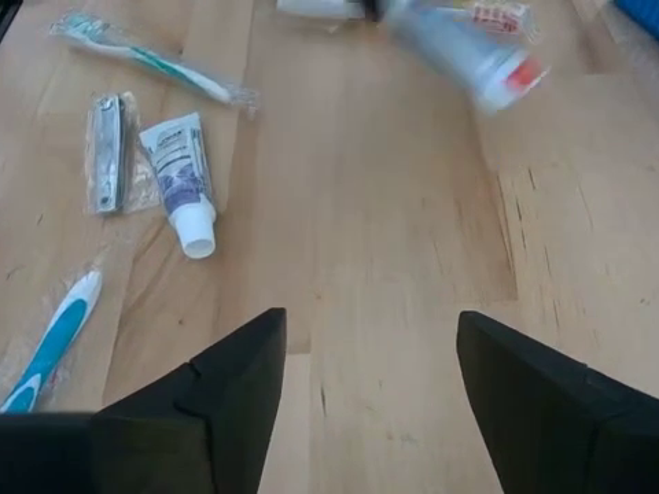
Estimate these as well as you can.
1. Does the tube located at <173, 137> lie left or right of the jaws?
[1] left
[2] right
[1] left
2. Does the toothbrush located at <78, 302> lie left or right of the jaws?
[1] right
[2] left
[2] left
3. Could you estimate how far the toothbrush located at <78, 302> is from the camera?
[1] 355 mm
[2] 121 mm
[3] 208 mm
[3] 208 mm
4. Give the vertical distance between the gripper's pointing direction and the tube located at <173, 137> in the hand-mounted camera view.
[1] 27 mm up
[2] 27 mm down
[1] 27 mm up
